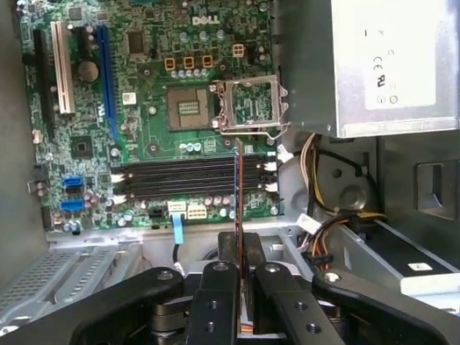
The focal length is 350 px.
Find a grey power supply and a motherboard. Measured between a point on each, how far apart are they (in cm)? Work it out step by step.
Grey power supply: at (380, 31), depth ≈ 20.3 cm
Motherboard: at (143, 123), depth ≈ 34.8 cm
Offset across the image ≈ 17.4 cm
Depth offset = 34.8 - 20.3 = 14.5 cm
Straight-line distance = √(offset across the image² + depth offset²) = √(17.4² + 14.5²) = 22.6 cm
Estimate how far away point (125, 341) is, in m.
0.10
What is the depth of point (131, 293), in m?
0.10
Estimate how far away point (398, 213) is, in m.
0.32
